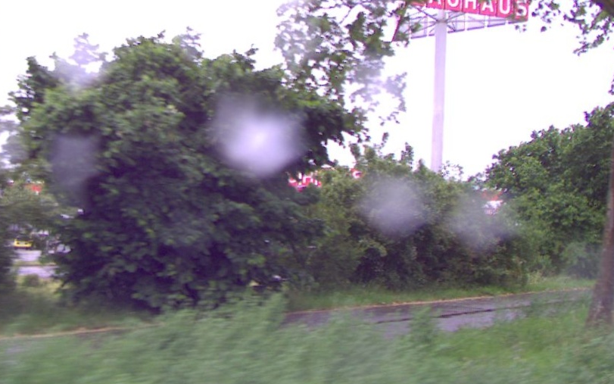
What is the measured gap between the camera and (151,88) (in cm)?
1160

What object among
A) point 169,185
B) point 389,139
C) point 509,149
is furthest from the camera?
point 509,149

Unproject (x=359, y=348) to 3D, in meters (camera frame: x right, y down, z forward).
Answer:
(0.44, 1.29, 6.65)

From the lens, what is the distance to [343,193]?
20900mm

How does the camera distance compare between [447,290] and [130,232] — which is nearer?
[130,232]

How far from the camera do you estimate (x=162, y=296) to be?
12.3 metres

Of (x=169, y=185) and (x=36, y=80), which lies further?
(x=36, y=80)

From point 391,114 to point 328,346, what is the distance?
7896 mm

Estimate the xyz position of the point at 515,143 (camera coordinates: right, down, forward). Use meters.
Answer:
(8.50, -1.92, 34.68)

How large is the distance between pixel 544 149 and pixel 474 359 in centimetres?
2699

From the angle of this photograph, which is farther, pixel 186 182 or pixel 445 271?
pixel 445 271

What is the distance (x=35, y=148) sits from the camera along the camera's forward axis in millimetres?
13865

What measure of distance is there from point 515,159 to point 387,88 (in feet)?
69.9

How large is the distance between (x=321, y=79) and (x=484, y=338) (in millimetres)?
5906

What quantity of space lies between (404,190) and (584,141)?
15.2 metres

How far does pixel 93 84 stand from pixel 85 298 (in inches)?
149

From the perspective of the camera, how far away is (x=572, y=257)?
3093 centimetres

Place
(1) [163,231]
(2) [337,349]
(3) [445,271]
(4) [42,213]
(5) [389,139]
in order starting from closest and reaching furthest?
(2) [337,349]
(4) [42,213]
(1) [163,231]
(5) [389,139]
(3) [445,271]

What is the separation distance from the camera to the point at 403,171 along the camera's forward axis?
20382 mm

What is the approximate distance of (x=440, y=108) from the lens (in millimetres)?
63302

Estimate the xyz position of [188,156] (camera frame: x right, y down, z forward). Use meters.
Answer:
(-1.90, -0.56, 12.03)

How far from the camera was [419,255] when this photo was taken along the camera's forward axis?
75.1ft

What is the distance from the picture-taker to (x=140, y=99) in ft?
42.1
